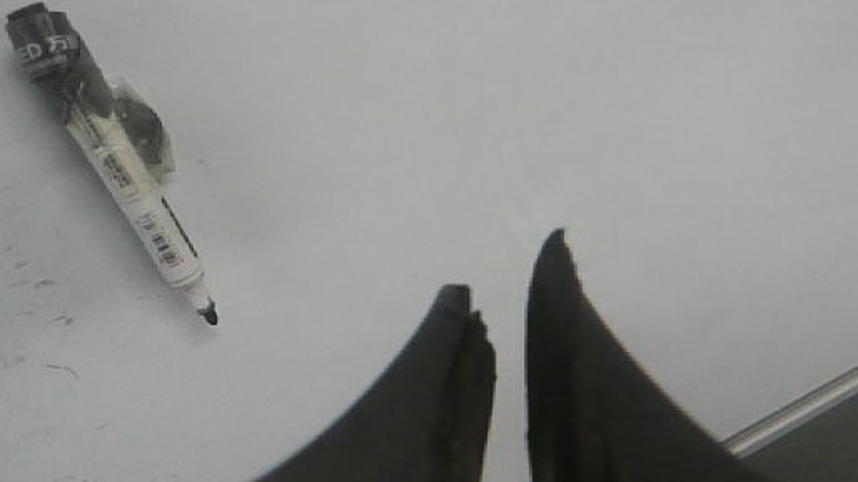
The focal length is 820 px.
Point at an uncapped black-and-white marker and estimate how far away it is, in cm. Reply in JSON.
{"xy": [124, 177], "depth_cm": 30.1}
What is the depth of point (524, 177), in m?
0.39
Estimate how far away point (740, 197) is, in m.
0.43
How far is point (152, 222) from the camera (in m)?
0.31
